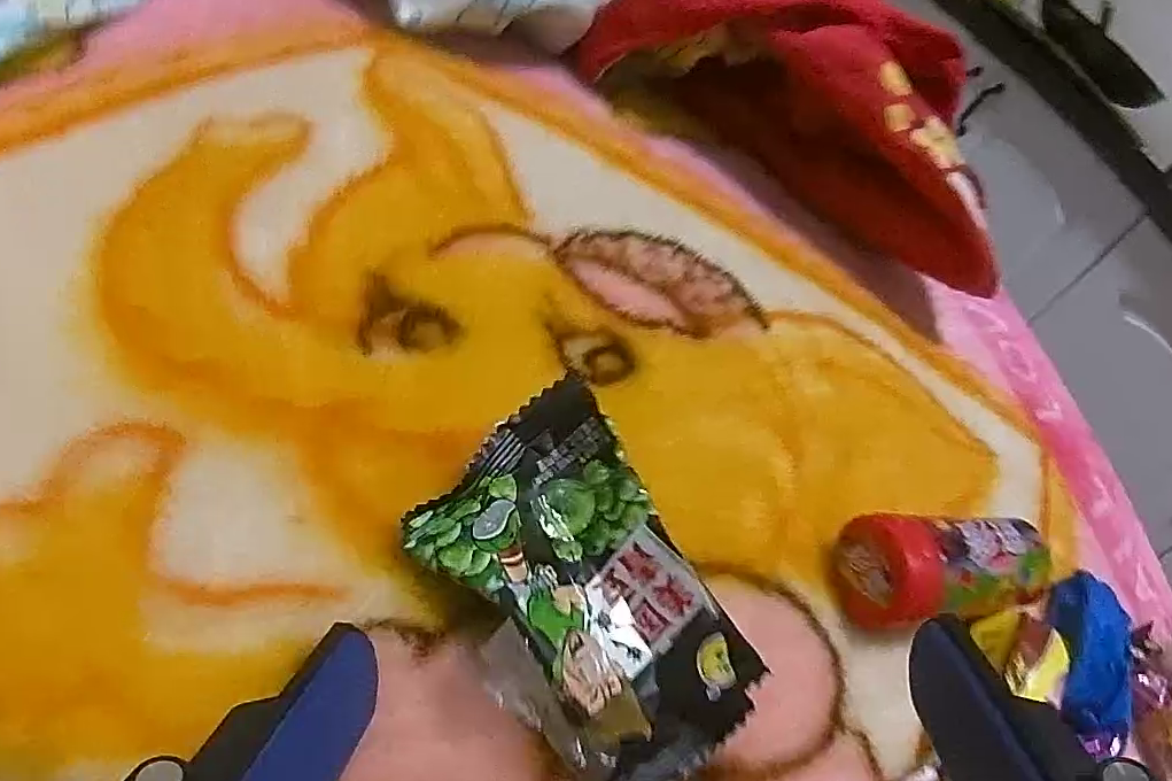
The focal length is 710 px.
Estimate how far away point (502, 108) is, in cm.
25.2
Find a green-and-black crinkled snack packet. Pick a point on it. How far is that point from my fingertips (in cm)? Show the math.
Where the fingertips would meet: pixel (633, 632), depth ≈ 13.1 cm
Green-and-black crinkled snack packet: pixel (584, 603), depth ≈ 13.3 cm
Forward = object depth − fingertip depth = 13.3 − 13.1 = 0.2 cm
Right of the fingertips ≈ -0.9 cm
Down from the fingertips ≈ -0.5 cm
Total distance = √(forward² + right² + down²) = √(0.2² + (-0.9)² + (-0.5)²) = 1.0 cm
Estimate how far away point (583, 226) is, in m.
0.23
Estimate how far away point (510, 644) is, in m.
0.12
